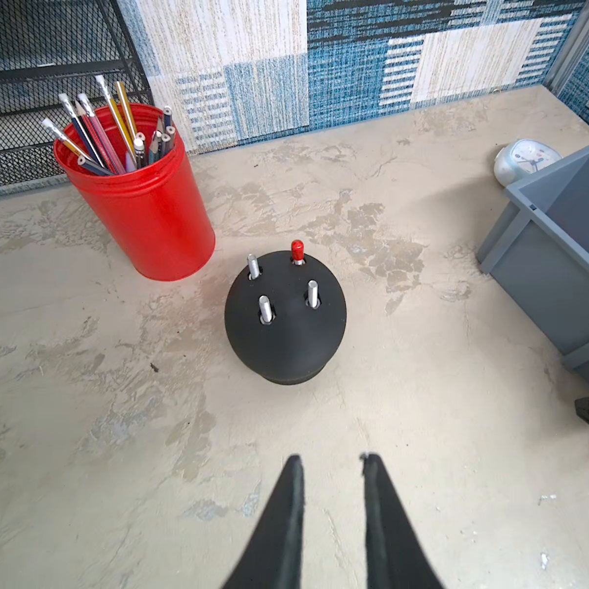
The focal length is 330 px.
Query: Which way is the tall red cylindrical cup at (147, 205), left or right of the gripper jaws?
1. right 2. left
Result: 2.
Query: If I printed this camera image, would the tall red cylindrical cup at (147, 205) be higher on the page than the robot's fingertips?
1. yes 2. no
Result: 1.
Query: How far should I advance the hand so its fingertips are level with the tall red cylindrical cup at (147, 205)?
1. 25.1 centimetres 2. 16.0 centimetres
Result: 1.
